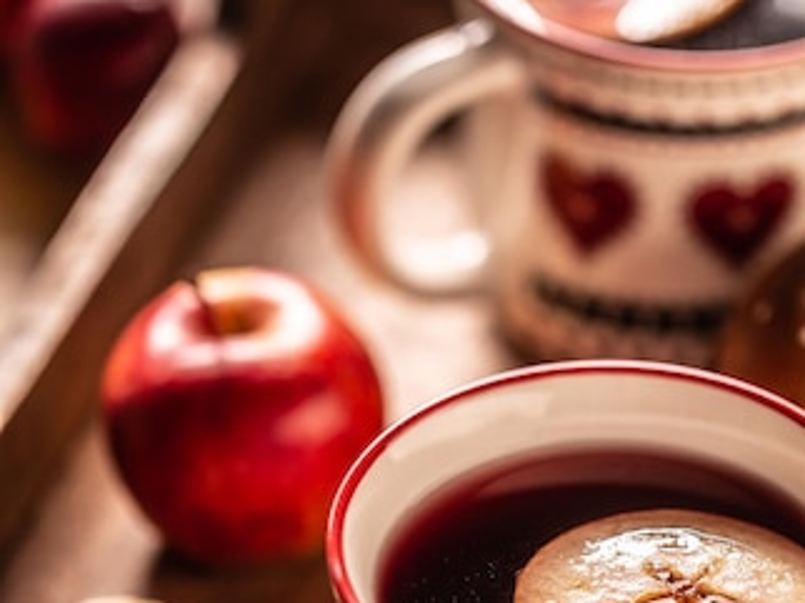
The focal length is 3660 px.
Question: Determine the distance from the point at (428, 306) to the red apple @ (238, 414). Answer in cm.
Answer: 9.6 centimeters

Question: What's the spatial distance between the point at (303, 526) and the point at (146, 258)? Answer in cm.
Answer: 8.7 centimeters

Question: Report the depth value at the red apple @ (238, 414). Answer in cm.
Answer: 71.3 centimeters

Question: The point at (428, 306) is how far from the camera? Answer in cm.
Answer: 79.9 centimeters

